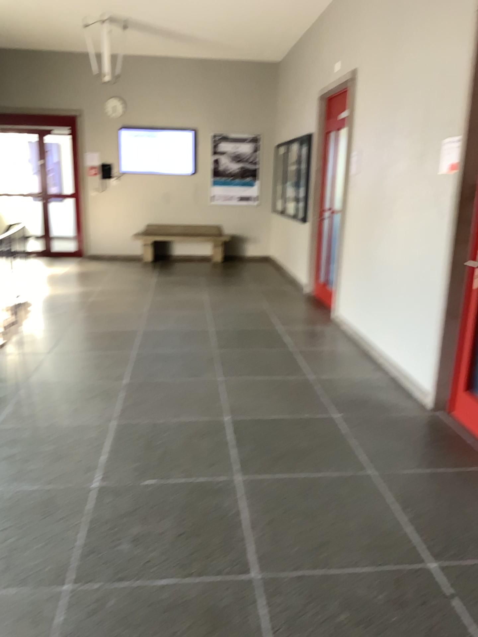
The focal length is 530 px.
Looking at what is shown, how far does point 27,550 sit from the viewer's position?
6.96 ft

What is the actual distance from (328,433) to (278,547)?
3.56 ft

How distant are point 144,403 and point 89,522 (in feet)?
4.17

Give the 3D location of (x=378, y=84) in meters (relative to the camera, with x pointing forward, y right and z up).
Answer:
(4.39, 1.14, 1.91)

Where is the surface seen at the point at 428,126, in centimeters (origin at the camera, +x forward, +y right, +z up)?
(352, 124, 125)

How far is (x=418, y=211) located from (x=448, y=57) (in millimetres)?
950

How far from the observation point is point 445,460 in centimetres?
287

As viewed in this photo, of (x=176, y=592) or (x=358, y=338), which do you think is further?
(x=358, y=338)

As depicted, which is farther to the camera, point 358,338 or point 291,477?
point 358,338

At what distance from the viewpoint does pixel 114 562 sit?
81.1 inches

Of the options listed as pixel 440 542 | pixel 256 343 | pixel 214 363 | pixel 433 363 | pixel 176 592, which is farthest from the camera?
pixel 256 343

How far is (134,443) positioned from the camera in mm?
2980

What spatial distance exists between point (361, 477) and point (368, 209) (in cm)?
266

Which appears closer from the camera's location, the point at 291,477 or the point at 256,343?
the point at 291,477

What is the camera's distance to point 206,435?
310 cm

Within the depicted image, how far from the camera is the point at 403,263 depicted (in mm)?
3904

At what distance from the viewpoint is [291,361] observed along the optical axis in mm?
4418

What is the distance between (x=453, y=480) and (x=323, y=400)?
109 centimetres

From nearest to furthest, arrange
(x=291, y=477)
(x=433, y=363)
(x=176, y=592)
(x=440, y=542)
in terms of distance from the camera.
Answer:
(x=176, y=592) → (x=440, y=542) → (x=291, y=477) → (x=433, y=363)

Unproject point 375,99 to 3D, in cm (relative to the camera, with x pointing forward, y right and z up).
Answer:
(445, 113, 181)

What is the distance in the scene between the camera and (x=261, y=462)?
2805 mm

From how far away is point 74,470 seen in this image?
269 centimetres

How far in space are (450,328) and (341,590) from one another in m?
1.78
